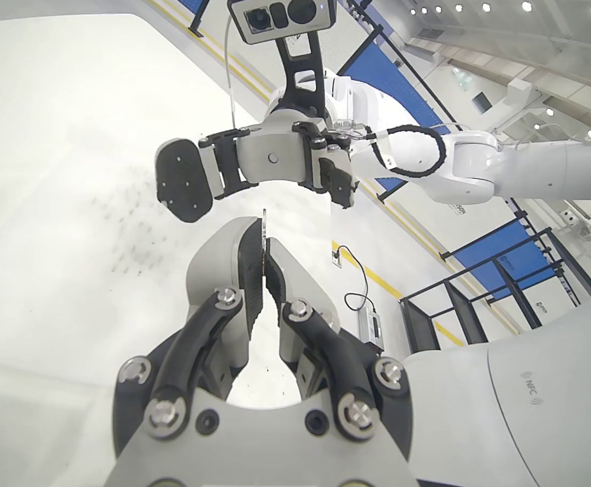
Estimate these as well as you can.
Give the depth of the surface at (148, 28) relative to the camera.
Approximately 0.471m.
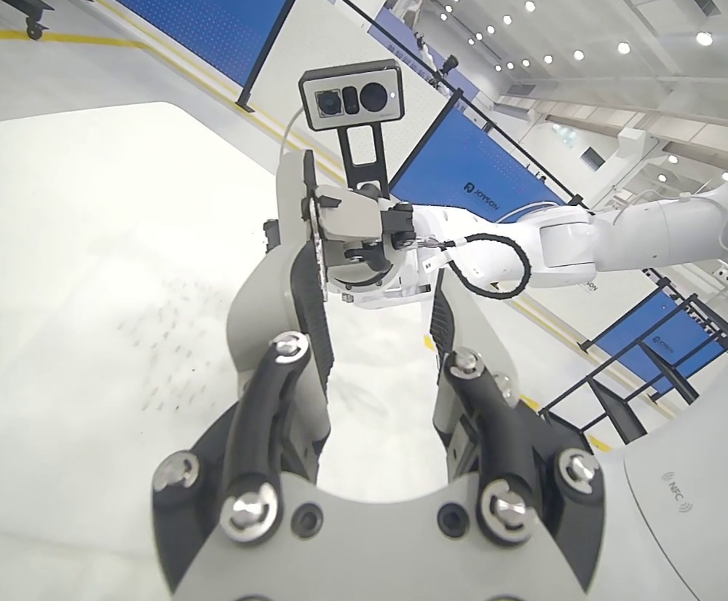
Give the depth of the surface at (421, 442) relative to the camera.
Approximately 0.418m.
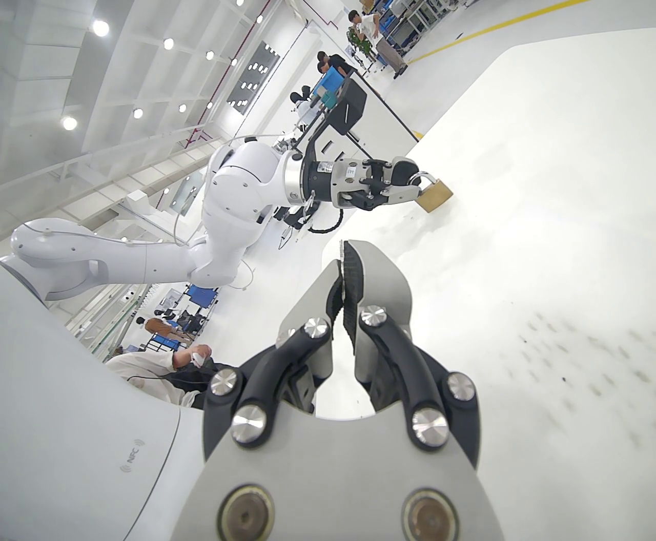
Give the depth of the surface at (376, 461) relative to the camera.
Approximately 0.056m.
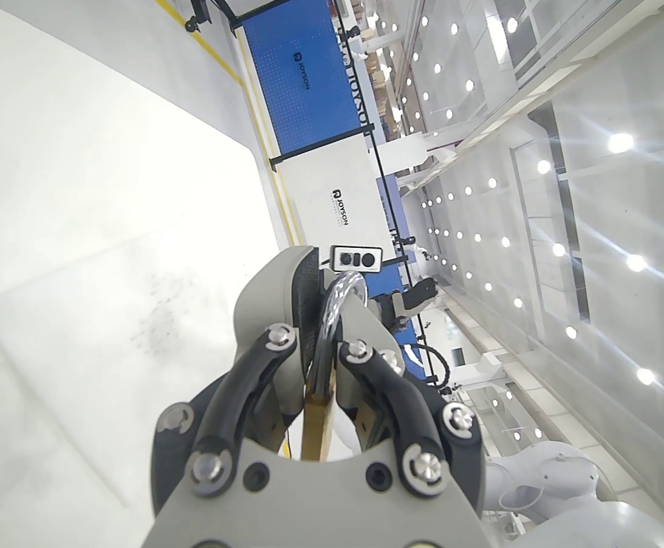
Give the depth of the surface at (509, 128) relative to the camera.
Approximately 4.651m.
